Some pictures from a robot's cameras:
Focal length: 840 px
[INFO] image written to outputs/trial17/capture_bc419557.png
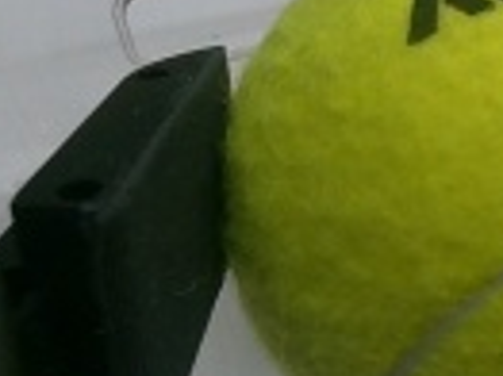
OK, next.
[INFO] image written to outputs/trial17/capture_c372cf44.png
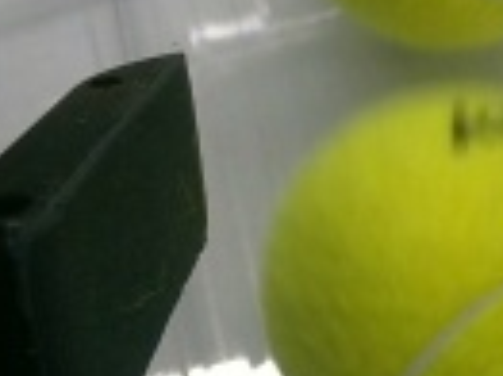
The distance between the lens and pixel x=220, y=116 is 21 cm.
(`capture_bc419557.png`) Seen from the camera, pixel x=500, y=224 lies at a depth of 6 cm.
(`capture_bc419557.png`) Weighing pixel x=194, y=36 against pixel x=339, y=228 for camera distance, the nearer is pixel x=339, y=228.
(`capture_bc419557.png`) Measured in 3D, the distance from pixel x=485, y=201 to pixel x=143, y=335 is 3 cm.
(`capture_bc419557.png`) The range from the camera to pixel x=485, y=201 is 6 cm.
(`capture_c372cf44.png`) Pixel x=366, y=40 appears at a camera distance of 21 cm.
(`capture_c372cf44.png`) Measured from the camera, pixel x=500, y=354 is 12 cm away.
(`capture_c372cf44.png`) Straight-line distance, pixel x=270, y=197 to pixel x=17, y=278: 12 cm.
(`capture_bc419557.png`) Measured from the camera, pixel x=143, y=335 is 8 cm away.
